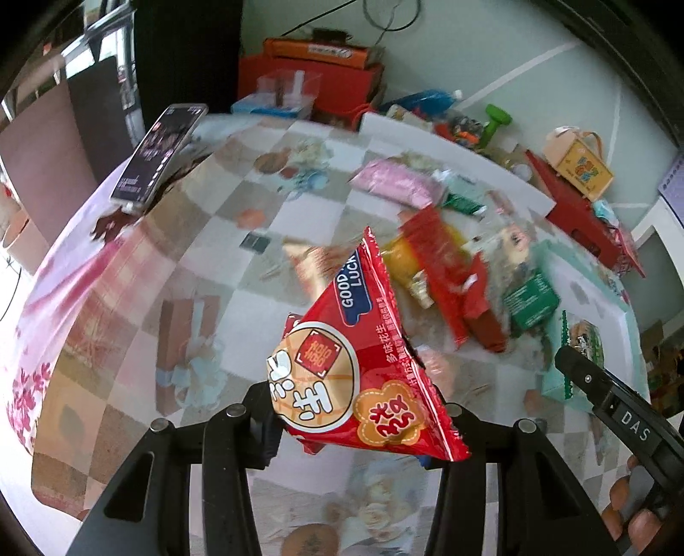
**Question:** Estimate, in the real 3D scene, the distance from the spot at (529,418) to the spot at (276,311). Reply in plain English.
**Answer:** Close to 10.3 inches.

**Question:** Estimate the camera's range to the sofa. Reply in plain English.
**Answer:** This photo doesn't show any sofa.

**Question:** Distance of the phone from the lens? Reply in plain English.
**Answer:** 9.0 inches, roughly.

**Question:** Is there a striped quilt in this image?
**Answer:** No

